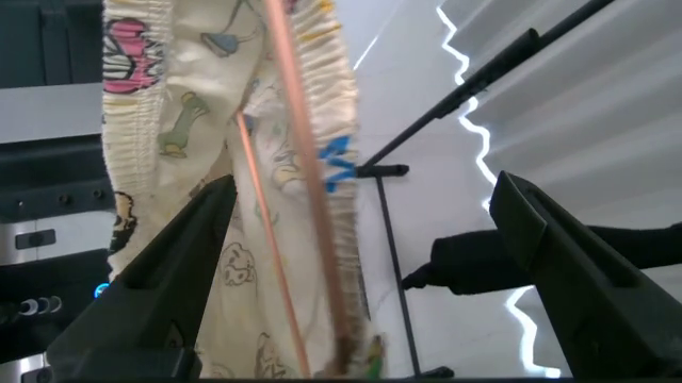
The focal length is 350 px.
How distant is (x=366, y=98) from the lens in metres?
1.328

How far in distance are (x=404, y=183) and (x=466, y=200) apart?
0.281 meters

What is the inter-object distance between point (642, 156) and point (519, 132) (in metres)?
0.431

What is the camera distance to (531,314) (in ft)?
4.255

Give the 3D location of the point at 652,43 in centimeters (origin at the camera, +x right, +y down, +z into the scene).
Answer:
(86.8, -41.1, 93.5)

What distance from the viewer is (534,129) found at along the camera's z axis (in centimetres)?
129.6

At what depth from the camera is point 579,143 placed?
1.150 m

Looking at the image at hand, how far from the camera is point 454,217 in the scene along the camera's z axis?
4.374ft

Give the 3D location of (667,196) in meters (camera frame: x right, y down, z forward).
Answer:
(0.916, 0.014, 0.941)

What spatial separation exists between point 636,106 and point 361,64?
902 millimetres

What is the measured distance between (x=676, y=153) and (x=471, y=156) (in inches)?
25.02

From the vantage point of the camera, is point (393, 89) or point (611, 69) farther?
point (393, 89)

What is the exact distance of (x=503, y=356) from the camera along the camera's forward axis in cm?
123.0

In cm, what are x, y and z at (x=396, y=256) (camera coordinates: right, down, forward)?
(20.4, 23.0, 120.7)

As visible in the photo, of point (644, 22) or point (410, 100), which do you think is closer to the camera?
point (644, 22)

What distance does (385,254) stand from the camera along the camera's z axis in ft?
3.913

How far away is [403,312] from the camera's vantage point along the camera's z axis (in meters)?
1.158

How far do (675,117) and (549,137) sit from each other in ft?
1.195

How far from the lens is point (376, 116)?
4.359ft

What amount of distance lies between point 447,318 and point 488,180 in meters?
0.598
